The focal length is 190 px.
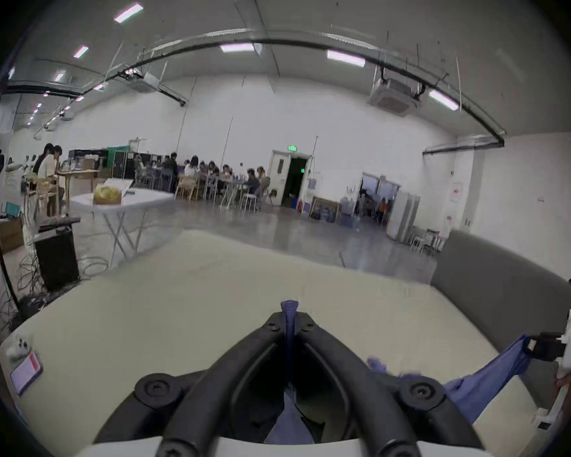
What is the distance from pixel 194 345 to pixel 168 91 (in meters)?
9.13

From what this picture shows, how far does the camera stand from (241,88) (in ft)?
20.96

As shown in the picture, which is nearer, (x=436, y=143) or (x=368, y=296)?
(x=368, y=296)

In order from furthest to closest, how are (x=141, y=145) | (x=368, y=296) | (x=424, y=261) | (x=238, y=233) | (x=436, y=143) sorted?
(x=141, y=145), (x=436, y=143), (x=424, y=261), (x=238, y=233), (x=368, y=296)

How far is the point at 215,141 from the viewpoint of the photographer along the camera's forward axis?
7.02 m

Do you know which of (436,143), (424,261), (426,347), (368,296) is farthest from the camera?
(436,143)

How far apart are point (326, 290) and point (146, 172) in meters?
6.89

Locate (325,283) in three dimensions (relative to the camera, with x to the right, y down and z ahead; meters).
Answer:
(0.218, 0.297, 0.971)

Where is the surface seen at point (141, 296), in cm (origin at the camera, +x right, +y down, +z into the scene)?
(-52.7, 24.1, 52.4)

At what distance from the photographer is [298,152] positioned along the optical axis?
688.3 cm

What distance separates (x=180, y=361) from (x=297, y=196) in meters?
7.31

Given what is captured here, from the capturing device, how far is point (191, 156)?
7.22 metres

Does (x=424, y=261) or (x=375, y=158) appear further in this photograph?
(x=375, y=158)

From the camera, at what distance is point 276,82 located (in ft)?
19.86

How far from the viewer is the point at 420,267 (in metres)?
3.91

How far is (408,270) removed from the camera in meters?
3.50

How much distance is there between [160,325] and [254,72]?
29.156 ft

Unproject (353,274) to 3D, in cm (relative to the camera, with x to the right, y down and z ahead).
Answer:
(44.8, 30.1, 116.3)

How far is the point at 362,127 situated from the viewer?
6.36 m

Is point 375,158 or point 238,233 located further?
point 375,158

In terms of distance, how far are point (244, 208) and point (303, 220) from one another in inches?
73.86

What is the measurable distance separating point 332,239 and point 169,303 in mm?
4321

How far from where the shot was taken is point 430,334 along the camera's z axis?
605mm
